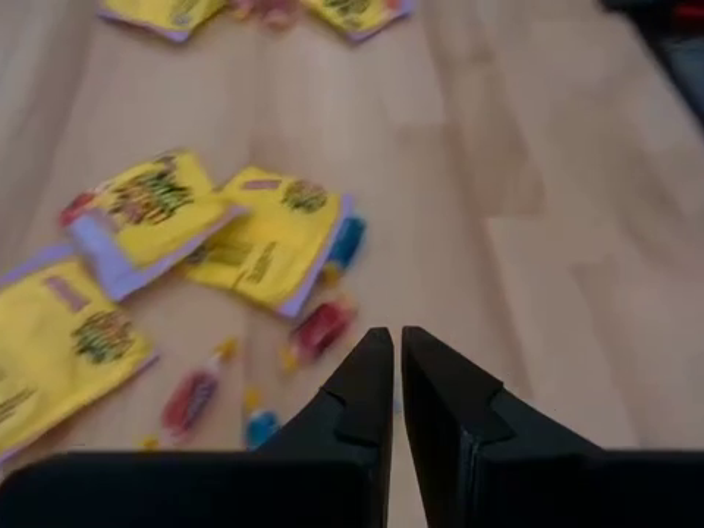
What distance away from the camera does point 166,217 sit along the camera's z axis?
240 mm

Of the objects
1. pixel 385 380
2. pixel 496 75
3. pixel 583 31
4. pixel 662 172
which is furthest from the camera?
pixel 583 31

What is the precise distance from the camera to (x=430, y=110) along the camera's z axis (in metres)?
0.335

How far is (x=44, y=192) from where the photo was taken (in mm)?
256

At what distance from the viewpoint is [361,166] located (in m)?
0.297

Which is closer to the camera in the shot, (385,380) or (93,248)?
(385,380)

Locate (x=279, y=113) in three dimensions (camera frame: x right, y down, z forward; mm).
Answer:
(-48, -99, 313)

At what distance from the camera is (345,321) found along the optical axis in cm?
23.2

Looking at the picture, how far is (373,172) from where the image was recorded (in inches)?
11.66

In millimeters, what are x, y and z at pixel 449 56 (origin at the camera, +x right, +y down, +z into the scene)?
(76, -162, 372)

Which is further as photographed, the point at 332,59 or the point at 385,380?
the point at 332,59

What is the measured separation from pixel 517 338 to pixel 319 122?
7.18 inches

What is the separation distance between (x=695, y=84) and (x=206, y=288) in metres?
0.432

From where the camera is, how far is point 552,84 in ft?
1.217

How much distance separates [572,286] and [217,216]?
0.200 metres

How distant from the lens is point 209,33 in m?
0.348

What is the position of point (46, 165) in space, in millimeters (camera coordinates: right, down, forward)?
(-174, -56, 266)

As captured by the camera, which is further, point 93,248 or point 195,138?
point 195,138

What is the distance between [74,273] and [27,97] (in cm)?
14.8

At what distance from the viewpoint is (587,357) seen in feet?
0.810

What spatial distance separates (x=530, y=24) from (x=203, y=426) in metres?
0.413

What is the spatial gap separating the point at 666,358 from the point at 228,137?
28.1 centimetres

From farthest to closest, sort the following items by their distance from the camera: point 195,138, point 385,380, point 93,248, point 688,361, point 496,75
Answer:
1. point 496,75
2. point 195,138
3. point 688,361
4. point 93,248
5. point 385,380
